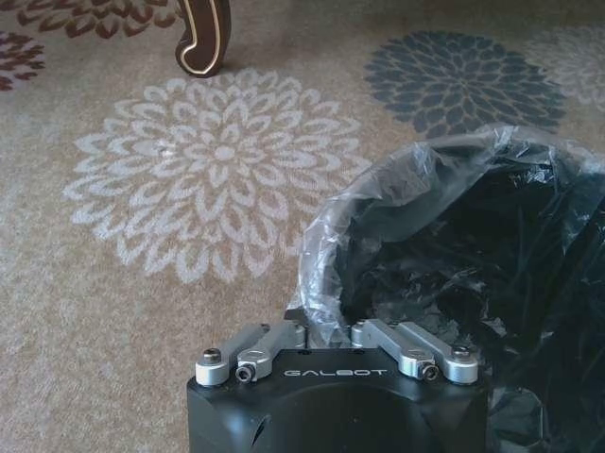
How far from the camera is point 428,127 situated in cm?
63.2

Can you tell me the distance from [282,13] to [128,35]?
326 millimetres

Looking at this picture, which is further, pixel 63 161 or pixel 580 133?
pixel 580 133

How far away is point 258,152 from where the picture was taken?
1.913ft

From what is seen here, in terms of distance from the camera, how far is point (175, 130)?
601 mm

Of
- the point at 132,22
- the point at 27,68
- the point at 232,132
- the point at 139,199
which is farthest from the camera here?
the point at 132,22

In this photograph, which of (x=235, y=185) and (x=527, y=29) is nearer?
(x=235, y=185)

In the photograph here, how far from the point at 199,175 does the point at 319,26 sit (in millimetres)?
470

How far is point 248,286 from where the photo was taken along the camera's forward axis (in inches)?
18.02

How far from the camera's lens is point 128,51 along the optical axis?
2.342 feet

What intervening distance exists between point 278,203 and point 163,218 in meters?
0.159

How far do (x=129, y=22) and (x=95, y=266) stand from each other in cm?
58.0

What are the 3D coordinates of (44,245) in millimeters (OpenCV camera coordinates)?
(-332, 18, 475)

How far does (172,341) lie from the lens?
1.370 feet

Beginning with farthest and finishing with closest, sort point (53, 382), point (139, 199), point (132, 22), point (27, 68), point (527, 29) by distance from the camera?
1. point (527, 29)
2. point (132, 22)
3. point (27, 68)
4. point (139, 199)
5. point (53, 382)

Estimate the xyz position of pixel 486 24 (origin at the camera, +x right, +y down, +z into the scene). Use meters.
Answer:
(0.417, -0.474, 0.840)

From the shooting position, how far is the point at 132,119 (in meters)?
0.612

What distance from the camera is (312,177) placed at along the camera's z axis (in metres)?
0.559

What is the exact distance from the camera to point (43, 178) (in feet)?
1.754

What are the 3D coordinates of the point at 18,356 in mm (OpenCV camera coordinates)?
(-308, 135, 400)

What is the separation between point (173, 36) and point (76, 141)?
1.052 ft

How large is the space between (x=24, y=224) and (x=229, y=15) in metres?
0.457

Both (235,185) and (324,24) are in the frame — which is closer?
(235,185)
